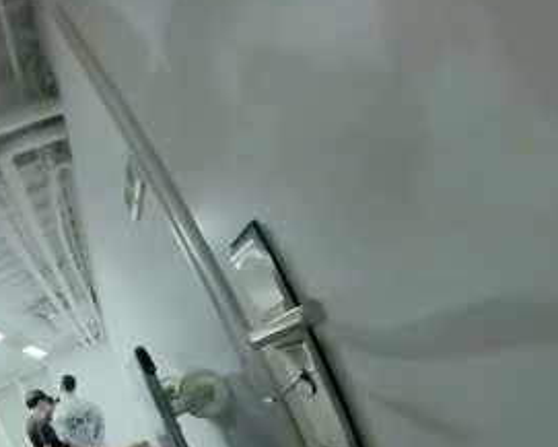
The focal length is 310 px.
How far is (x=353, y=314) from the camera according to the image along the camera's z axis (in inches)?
11.79

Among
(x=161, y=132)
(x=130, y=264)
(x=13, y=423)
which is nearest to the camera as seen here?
(x=161, y=132)

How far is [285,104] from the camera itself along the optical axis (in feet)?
0.985

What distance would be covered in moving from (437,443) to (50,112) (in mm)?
1576

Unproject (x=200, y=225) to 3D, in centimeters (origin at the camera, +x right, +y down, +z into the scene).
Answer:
(-11.9, 0.0, 48.8)

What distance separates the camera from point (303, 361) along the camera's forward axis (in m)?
0.356

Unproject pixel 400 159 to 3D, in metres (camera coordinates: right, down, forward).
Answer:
(0.085, -0.047, 0.237)

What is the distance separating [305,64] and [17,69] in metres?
1.371

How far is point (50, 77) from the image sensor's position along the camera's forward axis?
1.120 m

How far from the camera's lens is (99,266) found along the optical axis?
1858 millimetres

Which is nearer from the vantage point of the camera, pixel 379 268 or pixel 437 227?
pixel 437 227

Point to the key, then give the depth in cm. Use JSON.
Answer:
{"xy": [303, 377], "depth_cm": 35.7}

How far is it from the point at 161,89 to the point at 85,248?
2.230 meters

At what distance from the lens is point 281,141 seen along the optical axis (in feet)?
1.042

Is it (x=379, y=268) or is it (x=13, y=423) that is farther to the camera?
(x=13, y=423)

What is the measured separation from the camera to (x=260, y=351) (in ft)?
1.524

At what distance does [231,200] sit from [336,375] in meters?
0.246

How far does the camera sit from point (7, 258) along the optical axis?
190.4cm
